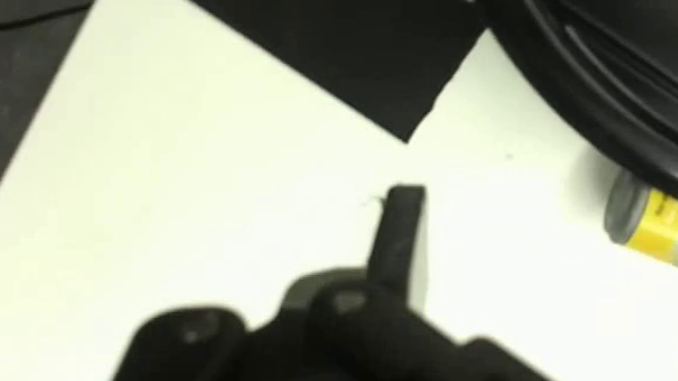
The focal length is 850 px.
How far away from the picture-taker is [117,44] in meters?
0.286

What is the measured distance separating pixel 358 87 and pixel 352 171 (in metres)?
0.028

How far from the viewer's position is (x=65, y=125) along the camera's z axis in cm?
30.0

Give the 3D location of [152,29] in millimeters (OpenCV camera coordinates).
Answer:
(-58, -51, 281)

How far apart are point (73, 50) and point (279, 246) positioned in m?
0.091

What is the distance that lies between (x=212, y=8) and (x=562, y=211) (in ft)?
0.418

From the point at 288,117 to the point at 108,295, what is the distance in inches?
3.65

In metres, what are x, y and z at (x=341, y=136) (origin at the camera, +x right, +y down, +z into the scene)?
(0.001, -0.017, 0.278)

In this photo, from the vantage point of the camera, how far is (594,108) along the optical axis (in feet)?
0.742

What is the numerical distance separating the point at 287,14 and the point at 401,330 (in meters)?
0.176

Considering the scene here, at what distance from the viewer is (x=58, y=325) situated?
326 millimetres

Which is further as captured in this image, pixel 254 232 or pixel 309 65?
pixel 254 232

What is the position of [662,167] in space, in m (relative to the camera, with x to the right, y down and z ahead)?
(0.089, -0.006, 0.226)

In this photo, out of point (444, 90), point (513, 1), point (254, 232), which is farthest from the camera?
point (254, 232)

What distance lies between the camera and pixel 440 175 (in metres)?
0.274

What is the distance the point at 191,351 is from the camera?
0.110 metres

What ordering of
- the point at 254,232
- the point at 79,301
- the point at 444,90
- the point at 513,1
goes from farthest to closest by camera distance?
the point at 79,301 > the point at 254,232 > the point at 444,90 > the point at 513,1

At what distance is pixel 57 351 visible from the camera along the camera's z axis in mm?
330

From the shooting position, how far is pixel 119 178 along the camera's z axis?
0.988 feet

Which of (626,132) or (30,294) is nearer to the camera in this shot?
(626,132)

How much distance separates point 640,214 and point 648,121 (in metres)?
0.028

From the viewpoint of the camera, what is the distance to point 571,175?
0.264m

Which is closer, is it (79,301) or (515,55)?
(515,55)
